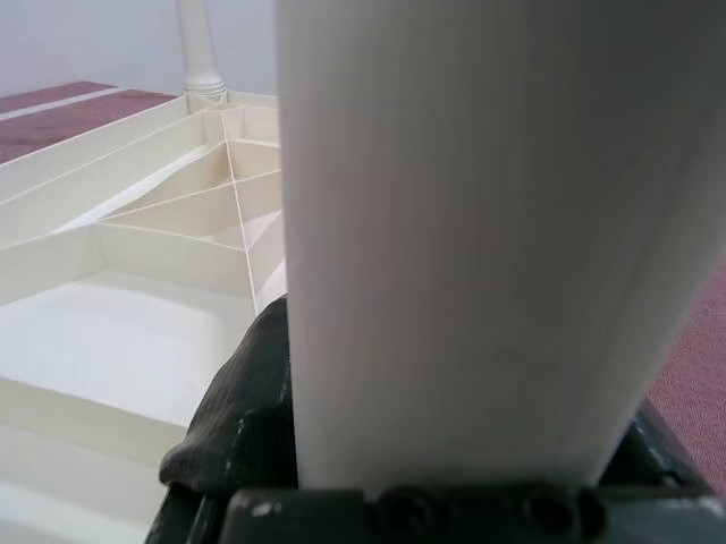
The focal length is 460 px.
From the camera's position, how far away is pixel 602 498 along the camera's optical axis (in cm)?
5.8

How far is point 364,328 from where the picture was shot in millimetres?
61

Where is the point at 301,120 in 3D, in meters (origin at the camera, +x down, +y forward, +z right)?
(-0.018, 0.056, -0.008)

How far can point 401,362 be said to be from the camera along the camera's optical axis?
61 millimetres

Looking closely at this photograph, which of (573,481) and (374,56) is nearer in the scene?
(374,56)

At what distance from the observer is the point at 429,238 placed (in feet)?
0.175

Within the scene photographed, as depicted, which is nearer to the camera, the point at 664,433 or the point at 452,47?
the point at 452,47

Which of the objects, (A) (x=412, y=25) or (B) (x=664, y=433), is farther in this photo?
(B) (x=664, y=433)

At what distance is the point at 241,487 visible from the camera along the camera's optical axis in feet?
0.216

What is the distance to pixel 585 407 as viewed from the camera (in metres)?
0.061

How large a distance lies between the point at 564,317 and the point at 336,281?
2.8 centimetres

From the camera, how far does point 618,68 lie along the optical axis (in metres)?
0.044

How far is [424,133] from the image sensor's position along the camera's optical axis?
4.9 centimetres

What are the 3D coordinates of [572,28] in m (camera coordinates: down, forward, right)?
(-0.022, 0.043, 0.019)

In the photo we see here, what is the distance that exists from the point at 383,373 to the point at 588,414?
28mm

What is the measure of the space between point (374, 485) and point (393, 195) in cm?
4.5

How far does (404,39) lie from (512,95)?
12mm

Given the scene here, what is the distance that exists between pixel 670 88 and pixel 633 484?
0.189 feet

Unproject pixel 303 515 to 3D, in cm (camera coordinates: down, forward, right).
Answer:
(3.0, 5.5, -0.7)

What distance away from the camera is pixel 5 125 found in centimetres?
53.0
